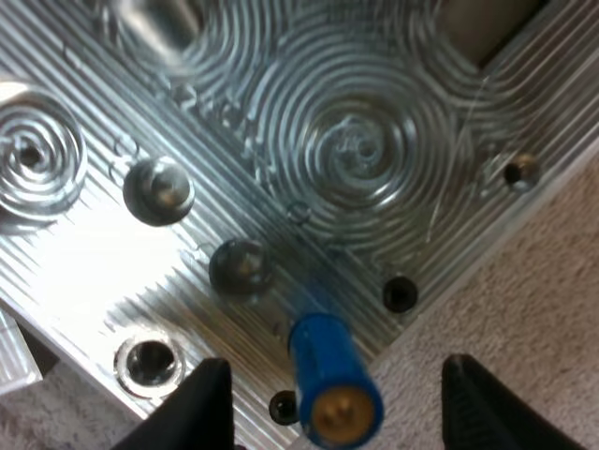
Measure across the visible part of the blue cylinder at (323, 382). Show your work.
True span ≈ 1.7 cm
Opposite edges: (296, 386), (369, 376)
Span in the image = √((369 - 296)² + (386 - 376)²) = 74 px
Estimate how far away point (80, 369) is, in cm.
15.9
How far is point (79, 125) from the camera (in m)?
0.148
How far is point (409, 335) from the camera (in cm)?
16.5
